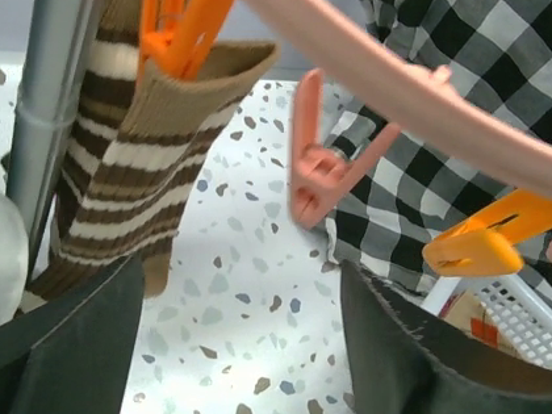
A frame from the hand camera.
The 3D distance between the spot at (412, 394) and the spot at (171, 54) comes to one hundred twenty-seven millimetres.
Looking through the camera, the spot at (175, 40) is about one hundred sixty-three millimetres away.
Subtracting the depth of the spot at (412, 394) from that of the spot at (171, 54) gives eighty-two millimetres.
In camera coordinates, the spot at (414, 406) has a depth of eighty-one millimetres.
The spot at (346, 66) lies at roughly one hundred twenty-five millimetres from the camera.
